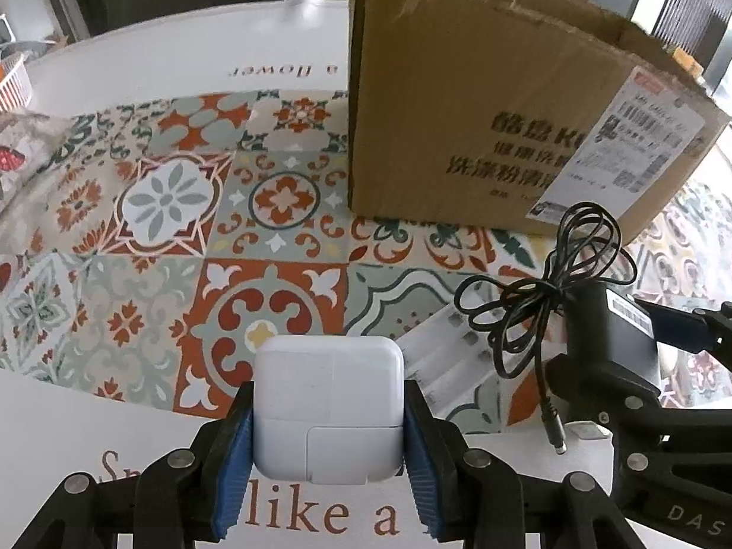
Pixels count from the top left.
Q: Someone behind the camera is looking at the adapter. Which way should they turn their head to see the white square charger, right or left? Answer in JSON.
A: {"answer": "left"}
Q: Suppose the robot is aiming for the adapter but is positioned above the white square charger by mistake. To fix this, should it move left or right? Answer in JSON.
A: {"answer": "right"}
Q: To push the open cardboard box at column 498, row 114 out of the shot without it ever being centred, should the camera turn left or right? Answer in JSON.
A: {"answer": "left"}
